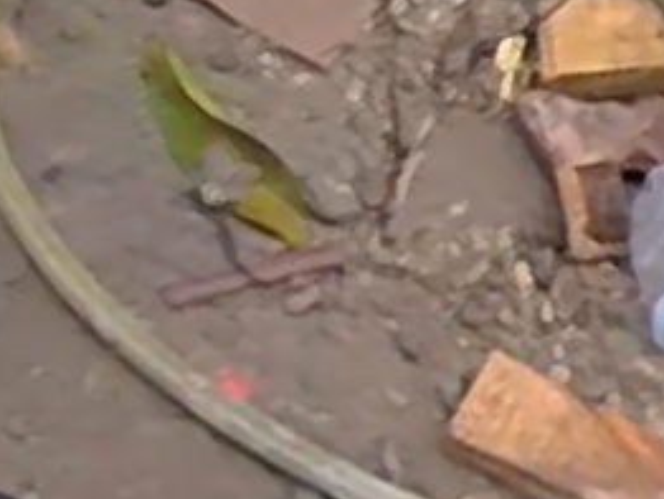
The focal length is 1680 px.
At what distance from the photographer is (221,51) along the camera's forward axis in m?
1.04

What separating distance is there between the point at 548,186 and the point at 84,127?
283mm

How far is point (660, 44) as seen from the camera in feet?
3.25

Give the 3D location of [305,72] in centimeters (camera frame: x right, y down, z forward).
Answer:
(-1.6, -11.0, 104.2)

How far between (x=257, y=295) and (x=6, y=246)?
0.15 metres

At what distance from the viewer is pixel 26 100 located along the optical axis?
1035 millimetres

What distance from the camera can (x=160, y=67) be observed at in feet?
3.37

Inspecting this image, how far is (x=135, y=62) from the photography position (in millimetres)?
1043

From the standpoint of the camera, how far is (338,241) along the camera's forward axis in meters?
0.98

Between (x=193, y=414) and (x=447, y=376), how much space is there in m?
0.14

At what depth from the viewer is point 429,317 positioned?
3.142ft

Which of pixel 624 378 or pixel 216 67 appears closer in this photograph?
pixel 624 378

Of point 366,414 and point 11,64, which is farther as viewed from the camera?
point 11,64

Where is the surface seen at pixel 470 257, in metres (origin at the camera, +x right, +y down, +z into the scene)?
(0.080, 0.004, 0.976)

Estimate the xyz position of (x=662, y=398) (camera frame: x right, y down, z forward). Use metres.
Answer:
(0.184, 0.083, 0.928)

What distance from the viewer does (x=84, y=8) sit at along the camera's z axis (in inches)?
41.89

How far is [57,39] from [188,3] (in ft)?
0.28

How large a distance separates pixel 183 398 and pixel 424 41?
0.28 m

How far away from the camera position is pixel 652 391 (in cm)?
93.0

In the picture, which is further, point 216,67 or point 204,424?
point 216,67

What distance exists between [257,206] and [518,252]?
6.10 inches
